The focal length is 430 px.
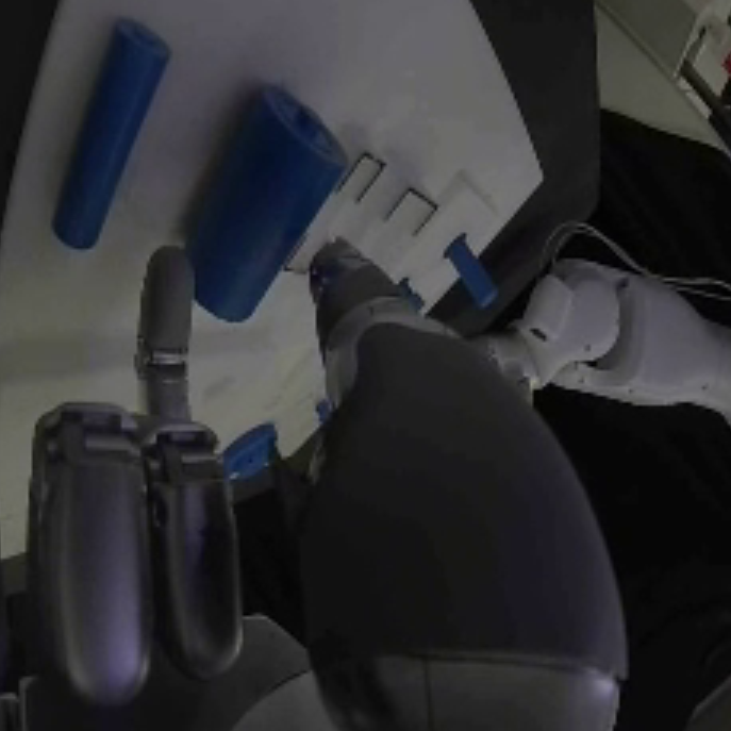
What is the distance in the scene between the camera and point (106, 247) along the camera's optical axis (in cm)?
12.3

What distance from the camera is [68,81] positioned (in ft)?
0.256

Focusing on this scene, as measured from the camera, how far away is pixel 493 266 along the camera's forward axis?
1.573 ft

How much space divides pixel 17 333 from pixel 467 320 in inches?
22.17

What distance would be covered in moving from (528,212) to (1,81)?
44.1 cm

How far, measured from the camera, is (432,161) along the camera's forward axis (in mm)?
230

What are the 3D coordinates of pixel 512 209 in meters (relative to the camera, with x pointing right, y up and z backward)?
(0.137, 0.111, -0.383)

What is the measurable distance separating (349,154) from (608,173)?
1.327m

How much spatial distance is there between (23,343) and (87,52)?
91 mm

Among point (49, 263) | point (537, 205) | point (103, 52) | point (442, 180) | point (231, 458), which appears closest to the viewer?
point (103, 52)

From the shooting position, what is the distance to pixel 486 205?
12.26 inches

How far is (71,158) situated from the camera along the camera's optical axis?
0.303 ft

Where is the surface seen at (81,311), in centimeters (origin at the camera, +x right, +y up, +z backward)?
(-10.2, 1.7, -13.3)

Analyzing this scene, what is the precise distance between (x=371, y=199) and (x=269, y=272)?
0.067 meters

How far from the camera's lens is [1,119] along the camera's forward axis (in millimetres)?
73

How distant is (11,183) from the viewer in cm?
8.3

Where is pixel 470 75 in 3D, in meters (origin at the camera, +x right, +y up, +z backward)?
(0.058, 0.113, -0.198)

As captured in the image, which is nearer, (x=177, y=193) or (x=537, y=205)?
(x=177, y=193)

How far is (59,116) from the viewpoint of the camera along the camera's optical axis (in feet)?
0.268

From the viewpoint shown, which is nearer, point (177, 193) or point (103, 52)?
point (103, 52)

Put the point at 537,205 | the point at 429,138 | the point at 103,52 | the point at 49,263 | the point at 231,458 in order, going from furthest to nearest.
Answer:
1. the point at 537,205
2. the point at 231,458
3. the point at 429,138
4. the point at 49,263
5. the point at 103,52

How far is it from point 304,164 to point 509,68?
0.163m

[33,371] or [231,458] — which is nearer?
[33,371]
